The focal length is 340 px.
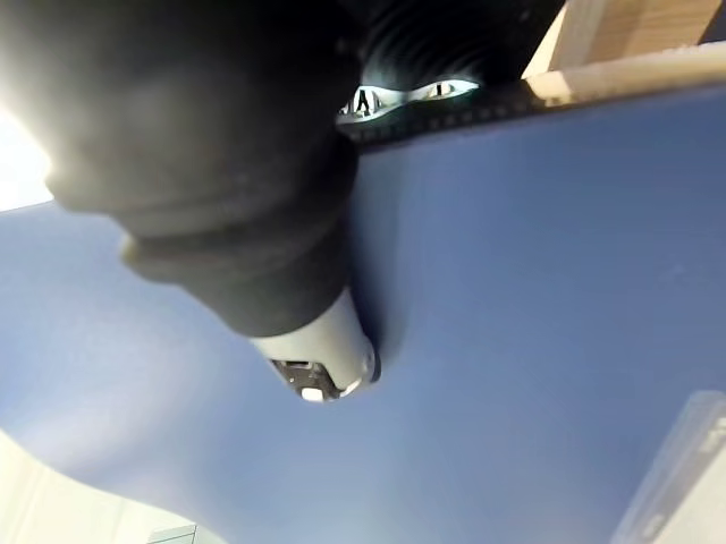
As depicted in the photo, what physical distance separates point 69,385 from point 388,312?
120mm

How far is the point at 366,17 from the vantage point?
0.053 metres

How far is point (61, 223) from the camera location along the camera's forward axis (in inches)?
3.45

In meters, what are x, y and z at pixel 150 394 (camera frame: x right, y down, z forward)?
(-0.072, 0.039, 0.122)

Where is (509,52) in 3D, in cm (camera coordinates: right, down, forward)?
(3.1, -4.6, 6.8)

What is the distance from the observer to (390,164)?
74 mm

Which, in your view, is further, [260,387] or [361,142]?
[260,387]

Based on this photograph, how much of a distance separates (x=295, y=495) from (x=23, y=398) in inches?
4.60

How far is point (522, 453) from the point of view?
126 millimetres

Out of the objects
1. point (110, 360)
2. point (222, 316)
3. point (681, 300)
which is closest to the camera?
point (222, 316)

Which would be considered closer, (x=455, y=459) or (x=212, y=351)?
(x=212, y=351)

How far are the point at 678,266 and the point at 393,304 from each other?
0.069 meters

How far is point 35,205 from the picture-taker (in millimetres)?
85

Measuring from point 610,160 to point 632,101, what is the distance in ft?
0.036

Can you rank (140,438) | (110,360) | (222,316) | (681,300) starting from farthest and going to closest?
(140,438) → (110,360) → (681,300) → (222,316)

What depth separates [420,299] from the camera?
92 mm

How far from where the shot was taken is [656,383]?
10.3 cm

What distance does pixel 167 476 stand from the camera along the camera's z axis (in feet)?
0.508

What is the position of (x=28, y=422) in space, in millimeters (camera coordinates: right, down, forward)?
(-133, 57, 139)

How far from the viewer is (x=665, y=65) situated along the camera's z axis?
68 mm

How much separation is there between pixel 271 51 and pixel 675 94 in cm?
7.4

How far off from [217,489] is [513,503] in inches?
5.19

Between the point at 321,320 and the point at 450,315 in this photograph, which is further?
the point at 450,315
